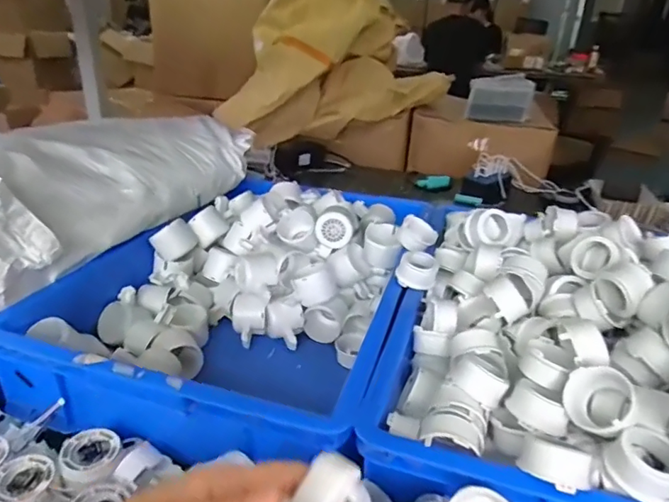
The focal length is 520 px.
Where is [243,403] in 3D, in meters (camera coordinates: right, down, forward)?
(-0.085, 0.142, 0.476)

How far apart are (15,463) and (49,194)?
0.33 m

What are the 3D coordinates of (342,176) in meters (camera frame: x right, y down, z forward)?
(0.022, -0.205, 1.412)

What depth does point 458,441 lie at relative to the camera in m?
0.42

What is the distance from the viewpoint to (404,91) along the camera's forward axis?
63.27 inches

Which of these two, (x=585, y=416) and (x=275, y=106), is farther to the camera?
(x=275, y=106)

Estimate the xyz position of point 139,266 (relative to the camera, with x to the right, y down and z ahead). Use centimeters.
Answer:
(-28.3, 2.3, 73.9)

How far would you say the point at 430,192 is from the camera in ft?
4.56

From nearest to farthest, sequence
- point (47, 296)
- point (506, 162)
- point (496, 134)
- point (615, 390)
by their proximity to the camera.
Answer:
point (615, 390)
point (47, 296)
point (506, 162)
point (496, 134)

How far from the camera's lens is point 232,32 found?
166.4 centimetres

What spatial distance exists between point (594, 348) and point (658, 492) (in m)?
0.12

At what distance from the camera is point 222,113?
4.494 feet

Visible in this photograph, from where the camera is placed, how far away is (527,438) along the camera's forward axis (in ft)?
1.38

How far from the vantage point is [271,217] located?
796 mm

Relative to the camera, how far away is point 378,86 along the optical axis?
1578 mm

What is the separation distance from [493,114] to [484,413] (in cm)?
144.5

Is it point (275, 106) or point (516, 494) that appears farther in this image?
point (275, 106)

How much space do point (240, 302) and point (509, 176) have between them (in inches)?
35.45

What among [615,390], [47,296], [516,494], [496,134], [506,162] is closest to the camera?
[516,494]

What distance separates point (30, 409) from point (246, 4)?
4.703ft

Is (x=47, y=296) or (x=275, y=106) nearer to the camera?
(x=47, y=296)

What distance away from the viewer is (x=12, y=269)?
1.885 feet

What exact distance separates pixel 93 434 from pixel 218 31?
1450 mm
